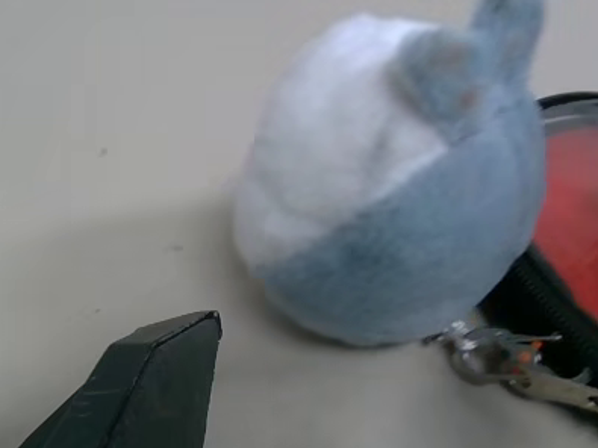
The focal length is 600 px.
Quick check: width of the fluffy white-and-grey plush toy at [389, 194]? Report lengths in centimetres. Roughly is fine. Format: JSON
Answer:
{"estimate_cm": 7}
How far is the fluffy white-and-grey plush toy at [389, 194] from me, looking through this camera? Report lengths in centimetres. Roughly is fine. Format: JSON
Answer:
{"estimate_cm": 12}
